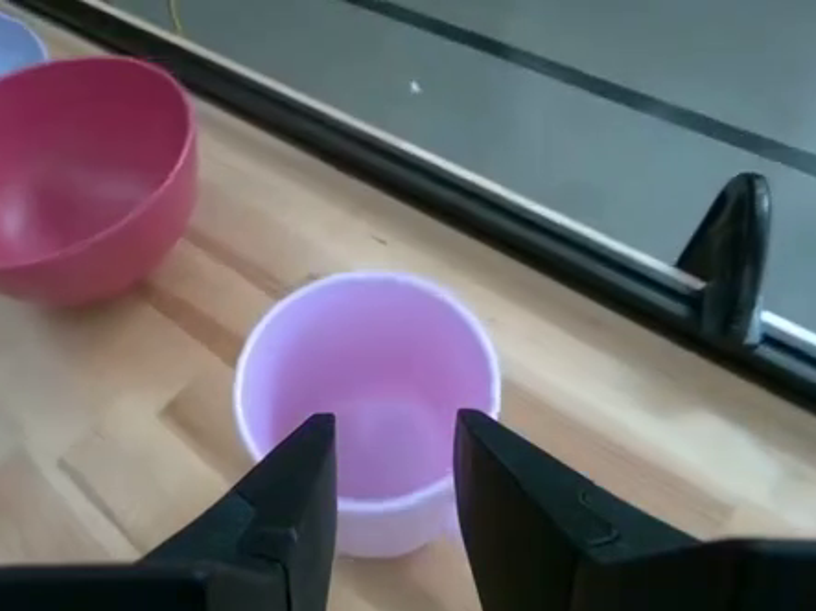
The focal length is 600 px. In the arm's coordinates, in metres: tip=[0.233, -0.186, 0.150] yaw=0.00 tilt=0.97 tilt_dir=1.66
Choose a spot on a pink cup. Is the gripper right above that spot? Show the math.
Pink cup: at (367, 350)
Spot straight below the gripper: (414, 602)
Error right in the picture: about -0.011 m
Error up in the picture: about 0.084 m
Picture right, in the arm's axes = (cos(yaw), sin(yaw)) = (cos(0.00), sin(0.00)) = (1.000, 0.000)
Picture up, in the arm's axes = (-sin(yaw), cos(yaw)) = (0.000, 1.000)
Move = error right * picture right + error up * picture up = -0.011 * (1.000, 0.000) + 0.084 * (0.000, 1.000) = (-0.011, 0.084) m
New position = tip + move = (0.233, -0.186) + (-0.011, 0.084) = (0.222, -0.102) m
Distance to move = sqrt((-0.011)^2 + 0.084^2) = 0.085 m
Lined up (within 0.02 m)? 0.085 >= 0.02, so no
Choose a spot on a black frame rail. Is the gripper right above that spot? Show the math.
Black frame rail: at (706, 315)
Spot straight below the gripper: (414, 602)
Error right in the picture: about 0.142 m
Error up in the picture: about 0.114 m
Picture right, in the arm's axes = (cos(yaw), sin(yaw)) = (cos(0.00), sin(0.00)) = (1.000, 0.000)
Picture up, in the arm's axes = (-sin(yaw), cos(yaw)) = (0.000, 1.000)
Move = error right * picture right + error up * picture up = 0.142 * (1.000, 0.000) + 0.114 * (0.000, 1.000) = (0.142, 0.114) m
New position = tip + move = (0.233, -0.186) + (0.142, 0.114) = (0.375, -0.072) m
Distance to move = sqrt(0.142^2 + 0.114^2) = 0.182 m
Lined up (within 0.02 m)? 0.182 >= 0.02, so no
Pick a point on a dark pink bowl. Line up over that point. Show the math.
Dark pink bowl: at (48, 184)
Spot straight below the gripper: (414, 602)
Error right in the picture: about -0.196 m
Error up in the picture: about 0.223 m
Picture right, in the arm's axes = (cos(yaw), sin(yaw)) = (cos(0.00), sin(0.00)) = (1.000, 0.000)
Picture up, in the arm's axes = (-sin(yaw), cos(yaw)) = (0.000, 1.000)
Move = error right * picture right + error up * picture up = -0.196 * (1.000, 0.000) + 0.223 * (0.000, 1.000) = (-0.196, 0.223) m
New position = tip + move = (0.233, -0.186) + (-0.196, 0.223) = (0.037, 0.037) m
Distance to move = sqrt((-0.196)^2 + 0.223^2) = 0.297 m
Lined up to begin with (within 0.02 m)? 0.297 >= 0.02, so no
